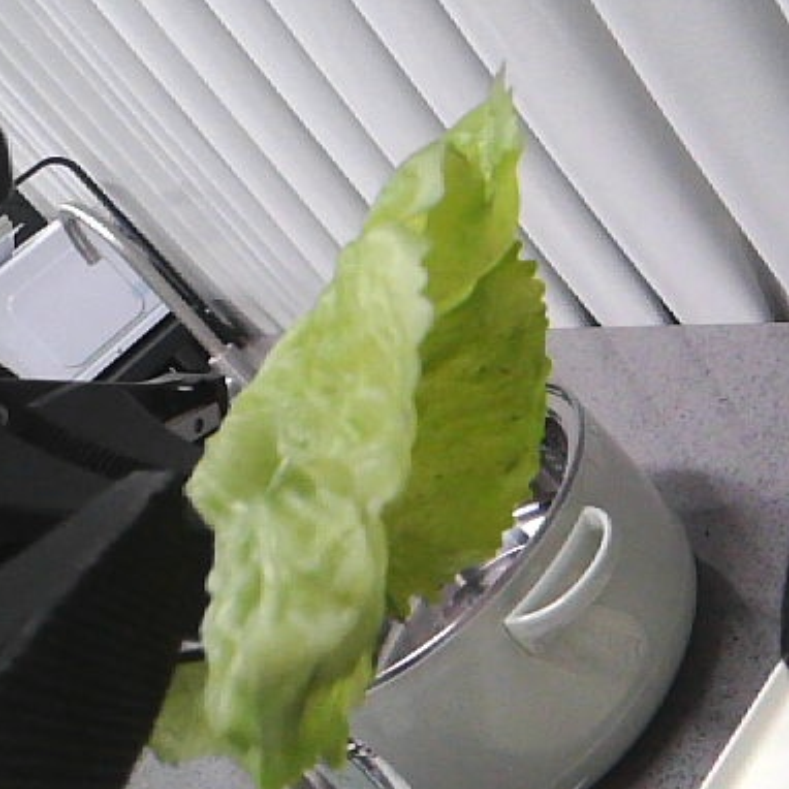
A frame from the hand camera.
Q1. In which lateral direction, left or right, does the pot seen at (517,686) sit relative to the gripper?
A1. Confirmed: right.

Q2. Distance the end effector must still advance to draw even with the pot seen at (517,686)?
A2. I'd say 29.0 centimetres.

